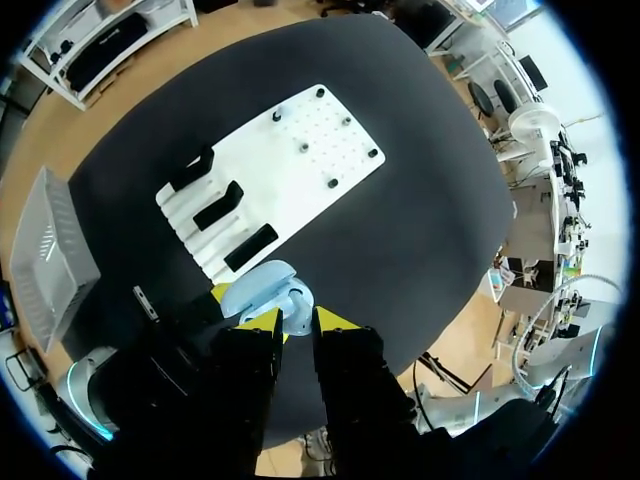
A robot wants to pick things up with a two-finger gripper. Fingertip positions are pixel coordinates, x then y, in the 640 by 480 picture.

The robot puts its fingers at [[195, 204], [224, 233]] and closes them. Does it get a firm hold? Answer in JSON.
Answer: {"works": true}

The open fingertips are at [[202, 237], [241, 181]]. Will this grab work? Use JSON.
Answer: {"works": true}

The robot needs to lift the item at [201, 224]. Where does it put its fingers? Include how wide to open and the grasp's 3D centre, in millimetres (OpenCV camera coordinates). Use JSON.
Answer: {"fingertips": [[211, 195], [231, 222]], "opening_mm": 42, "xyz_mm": [-102, -29, 238]}

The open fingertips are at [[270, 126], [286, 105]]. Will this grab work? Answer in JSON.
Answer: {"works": true}

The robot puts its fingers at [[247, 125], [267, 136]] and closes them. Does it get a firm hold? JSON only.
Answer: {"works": false, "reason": "misses"}

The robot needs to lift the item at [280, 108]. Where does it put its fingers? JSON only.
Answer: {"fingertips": [[268, 110], [288, 119]]}

